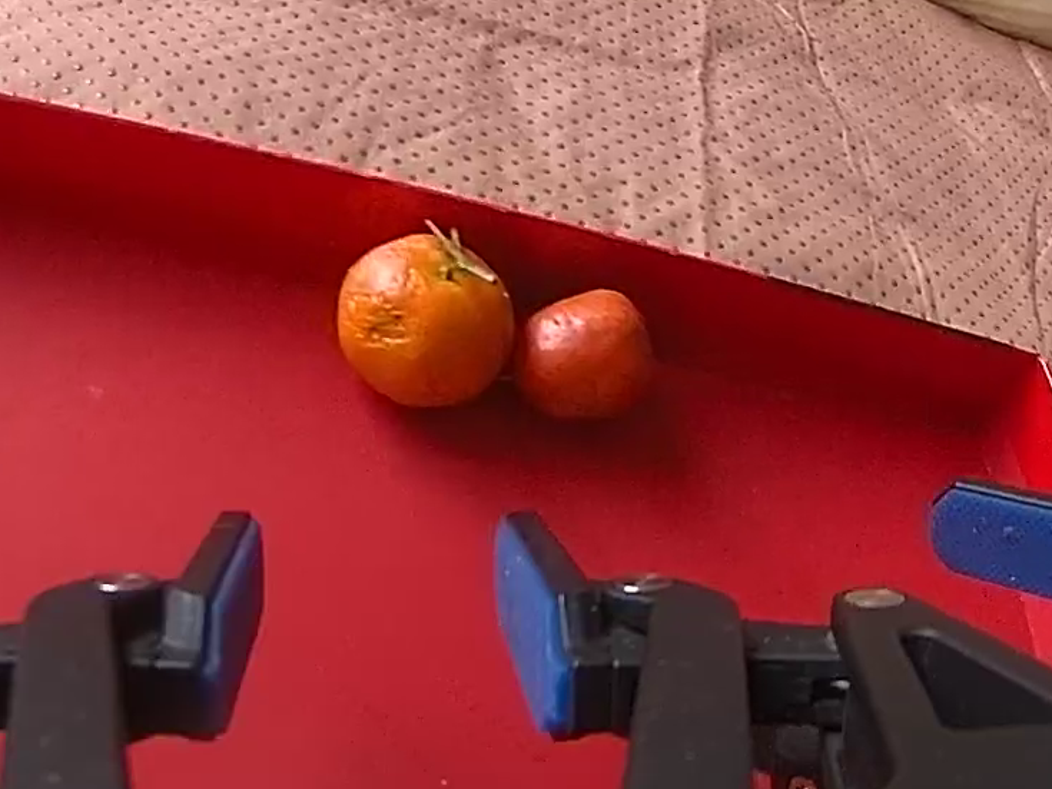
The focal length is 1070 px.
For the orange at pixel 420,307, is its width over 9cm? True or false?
false
